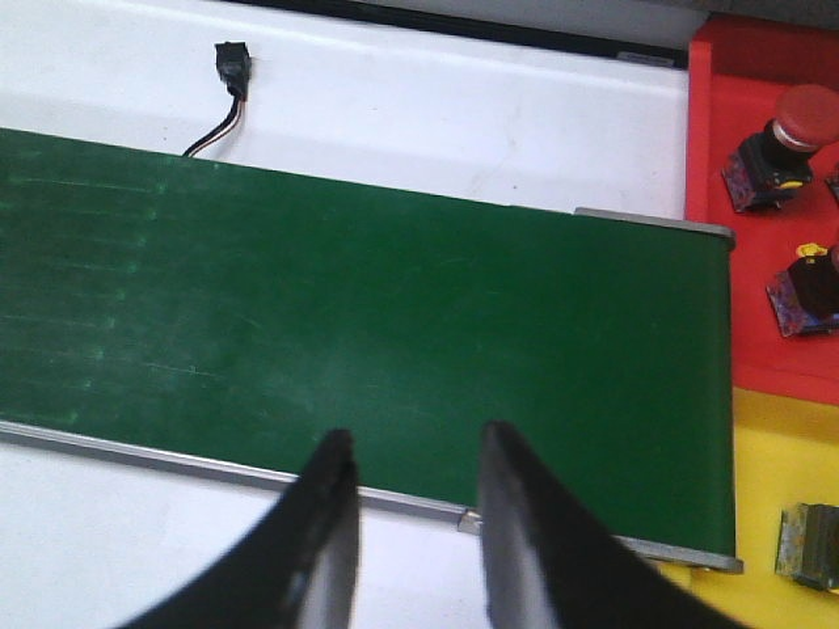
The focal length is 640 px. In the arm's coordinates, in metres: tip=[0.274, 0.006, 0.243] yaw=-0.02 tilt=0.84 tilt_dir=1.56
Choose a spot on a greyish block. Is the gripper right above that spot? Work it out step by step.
Greyish block: at (812, 548)
Spot straight below the gripper: (436, 577)
Offset right in the image ≈ 0.170 m
Offset up in the image ≈ 0.008 m
Image right, in the arm's axes = (cos(yaw), sin(yaw)) = (cos(-0.02), sin(-0.02)) = (1.000, -0.020)
Image up, in the arm's axes = (-sin(yaw), cos(yaw)) = (0.020, 1.000)
Move = offset right · image right + offset up · image up = 0.170 · (1.000, -0.020) + 0.008 · (0.020, 1.000) = (0.170, 0.005) m
New position = tip + move = (0.274, 0.006) + (0.170, 0.005) = (0.444, 0.011) m
Length of the move = √(0.170² + 0.005²) = 0.170 m
Lined up (within 0.02 m)? 0.170 ≥ 0.02, so no
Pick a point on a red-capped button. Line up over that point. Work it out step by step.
Red-capped button: at (785, 138)
Spot straight below the gripper: (436, 577)
Offset right in the image ≈ 0.189 m
Offset up in the image ≈ 0.205 m
Image right, in the arm's axes = (cos(yaw), sin(yaw)) = (cos(-0.02), sin(-0.02)) = (1.000, -0.020)
Image up, in the arm's axes = (-sin(yaw), cos(yaw)) = (0.020, 1.000)
Move = offset right · image right + offset up · image up = 0.189 · (1.000, -0.020) + 0.205 · (0.020, 1.000) = (0.193, 0.201) m
New position = tip + move = (0.274, 0.006) + (0.193, 0.201) = (0.467, 0.207) m
Length of the move = √(0.193² + 0.201²) = 0.279 m
Already lined up (within 0.02 m)? 0.279 ≥ 0.02, so no
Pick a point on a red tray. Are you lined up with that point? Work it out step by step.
Red tray: at (715, 211)
Spot straight below the gripper: (436, 577)
Offset right in the image ≈ 0.176 m
Offset up in the image ≈ 0.204 m
Image right, in the arm's axes = (cos(yaw), sin(yaw)) = (cos(-0.02), sin(-0.02)) = (1.000, -0.020)
Image up, in the arm's axes = (-sin(yaw), cos(yaw)) = (0.020, 1.000)
Move = offset right · image right + offset up · image up = 0.176 · (1.000, -0.020) + 0.204 · (0.020, 1.000) = (0.180, 0.200) m
New position = tip + move = (0.274, 0.006) + (0.180, 0.200) = (0.454, 0.206) m
Length of the move = √(0.180² + 0.200²) = 0.269 m
Lined up (within 0.02 m)? 0.269 ≥ 0.02, so no
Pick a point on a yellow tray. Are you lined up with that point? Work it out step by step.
Yellow tray: at (774, 486)
Spot straight below the gripper: (436, 577)
Offset right in the image ≈ 0.174 m
Offset up in the image ≈ 0.041 m
Image right, in the arm's axes = (cos(yaw), sin(yaw)) = (cos(-0.02), sin(-0.02)) = (1.000, -0.020)
Image up, in the arm's axes = (-sin(yaw), cos(yaw)) = (0.020, 1.000)
Move = offset right · image right + offset up · image up = 0.174 · (1.000, -0.020) + 0.041 · (0.020, 1.000) = (0.175, 0.038) m
New position = tip + move = (0.274, 0.006) + (0.175, 0.038) = (0.449, 0.044) m
Length of the move = √(0.175² + 0.038²) = 0.179 m
Lined up (within 0.02 m)? 0.179 ≥ 0.02, so no
